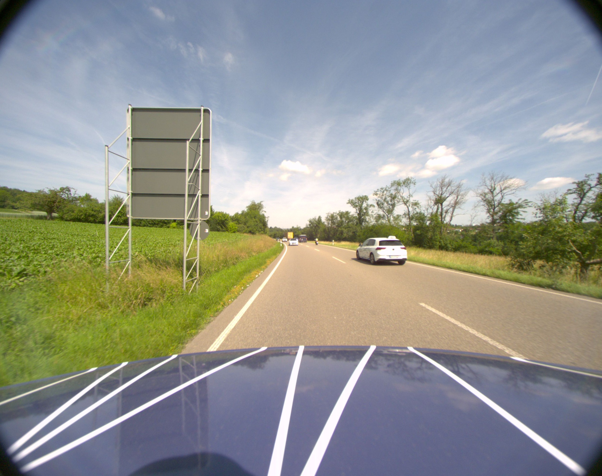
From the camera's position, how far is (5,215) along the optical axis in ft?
145

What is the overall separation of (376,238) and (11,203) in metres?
87.9

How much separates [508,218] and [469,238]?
7338 mm

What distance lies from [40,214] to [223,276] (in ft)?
227

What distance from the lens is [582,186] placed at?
36.5m

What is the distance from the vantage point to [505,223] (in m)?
41.8

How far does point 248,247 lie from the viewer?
68.0 feet

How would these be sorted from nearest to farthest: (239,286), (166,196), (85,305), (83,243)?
(85,305) → (166,196) → (239,286) → (83,243)

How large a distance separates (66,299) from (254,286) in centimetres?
456

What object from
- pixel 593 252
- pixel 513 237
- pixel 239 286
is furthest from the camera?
pixel 513 237

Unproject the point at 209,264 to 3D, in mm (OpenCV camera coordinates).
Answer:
(-4280, 1100, 9795)

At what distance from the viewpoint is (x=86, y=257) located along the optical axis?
10542 millimetres

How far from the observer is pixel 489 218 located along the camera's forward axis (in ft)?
143

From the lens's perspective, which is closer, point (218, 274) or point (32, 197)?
point (218, 274)

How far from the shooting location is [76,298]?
4390mm

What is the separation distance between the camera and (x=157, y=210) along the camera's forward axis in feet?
20.6

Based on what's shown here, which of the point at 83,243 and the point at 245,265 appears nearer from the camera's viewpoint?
the point at 245,265

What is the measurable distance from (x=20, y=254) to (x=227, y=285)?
1043 cm

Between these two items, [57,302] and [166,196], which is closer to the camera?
[57,302]

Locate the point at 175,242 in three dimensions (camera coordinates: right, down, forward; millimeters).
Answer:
(-12804, 250, 21342)

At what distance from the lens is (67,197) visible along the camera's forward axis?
47.3 m

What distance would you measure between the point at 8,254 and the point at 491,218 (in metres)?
62.7

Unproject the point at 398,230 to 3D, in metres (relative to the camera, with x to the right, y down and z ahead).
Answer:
(29.93, -3.09, 65.85)
